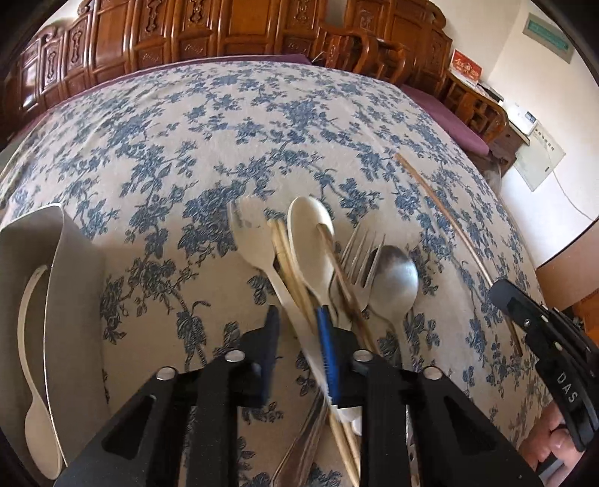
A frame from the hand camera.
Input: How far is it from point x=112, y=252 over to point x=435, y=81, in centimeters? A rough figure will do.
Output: 161
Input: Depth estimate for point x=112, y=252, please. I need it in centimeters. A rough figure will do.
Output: 13
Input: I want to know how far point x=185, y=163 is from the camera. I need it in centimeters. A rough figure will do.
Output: 18
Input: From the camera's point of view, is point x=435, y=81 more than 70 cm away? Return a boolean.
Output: true
